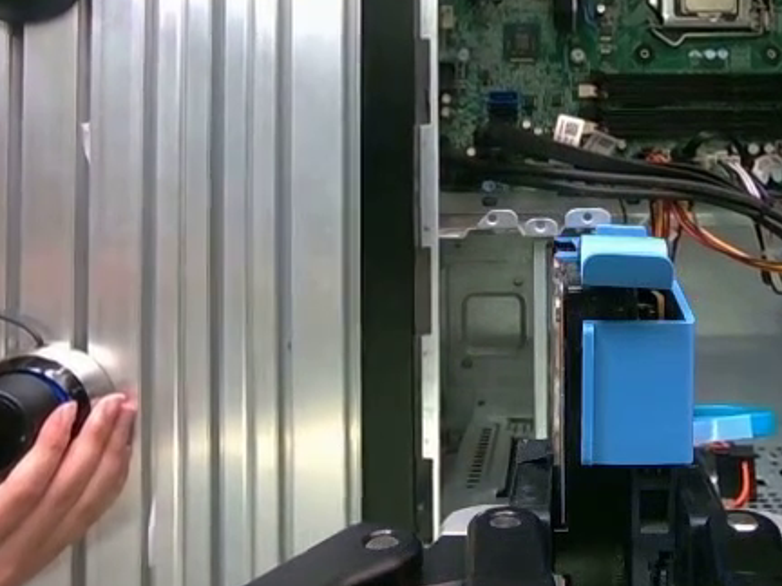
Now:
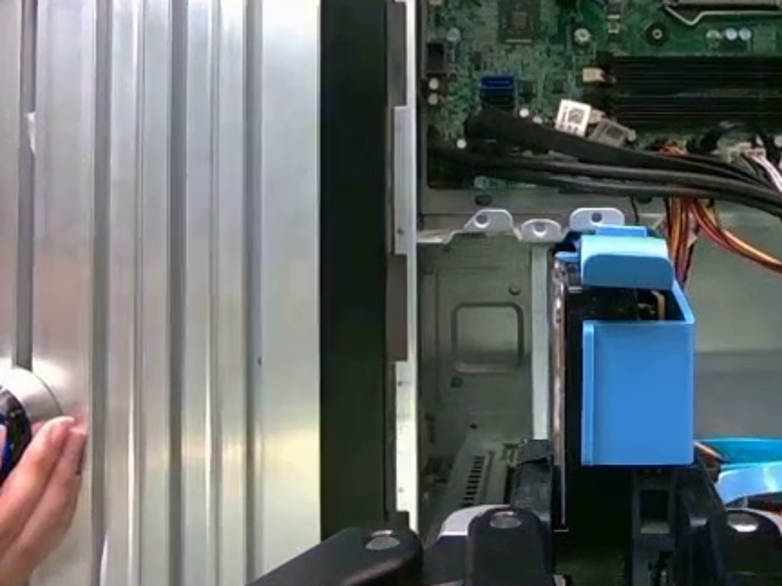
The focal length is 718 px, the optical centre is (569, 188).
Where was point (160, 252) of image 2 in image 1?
[201, 247]
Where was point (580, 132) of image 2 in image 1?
[575, 143]
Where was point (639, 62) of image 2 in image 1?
[628, 78]
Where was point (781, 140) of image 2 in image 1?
[754, 148]
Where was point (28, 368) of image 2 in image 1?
[84, 350]
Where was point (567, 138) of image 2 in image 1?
[564, 148]
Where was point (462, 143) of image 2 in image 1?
[471, 151]
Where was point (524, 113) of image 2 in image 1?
[526, 124]
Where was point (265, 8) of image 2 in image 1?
[294, 29]
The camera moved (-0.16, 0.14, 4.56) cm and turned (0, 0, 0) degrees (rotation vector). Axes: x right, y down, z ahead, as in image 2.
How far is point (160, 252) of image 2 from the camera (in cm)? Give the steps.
Same point in image 1: (201, 247)
Lens distortion: small
With the camera's turn undone = (201, 247) rotated by (0, 0, 0) degrees = (201, 247)
Shift in x = 201 − 160 = 41 px
Pixels from centre = 201 − 569 = -368 px
Depth = (focal length × move right − pixels from centre × move ahead) / shift = (718 × (-0.16) − (-368) × 4.56) / 41 = (-114.88 − (-1678.08)) / 41 = 1563.2 / 41 = 38.1 cm
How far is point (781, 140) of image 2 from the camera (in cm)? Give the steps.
Same point in image 1: (754, 148)
Lens distortion: small
With the camera's turn undone = (754, 148) rotated by (0, 0, 0) degrees = (754, 148)
Shift in x = 754 − 781 = -27 px
Pixels from centre = 754 − 569 = 185 px
Depth = (focal length × move right − pixels from centre × move ahead) / shift = (718 × (-0.16) − 185 × 4.56) / (-27) = (-114.88 − 843.6) / (-27) = -958.48 / (-27) = 35.5 cm
